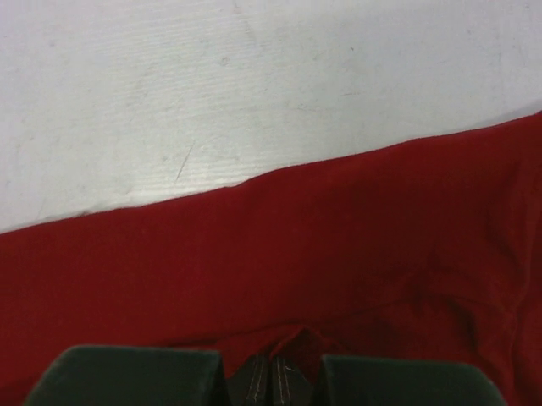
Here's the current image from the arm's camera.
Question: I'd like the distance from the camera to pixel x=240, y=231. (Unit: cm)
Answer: Around 16 centimeters.

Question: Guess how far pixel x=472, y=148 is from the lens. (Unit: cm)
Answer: Its depth is about 15 centimeters.

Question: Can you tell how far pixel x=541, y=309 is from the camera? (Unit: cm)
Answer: It's roughly 15 centimeters from the lens.

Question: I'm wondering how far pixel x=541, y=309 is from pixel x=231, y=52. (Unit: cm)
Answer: Around 19 centimeters, point to point.

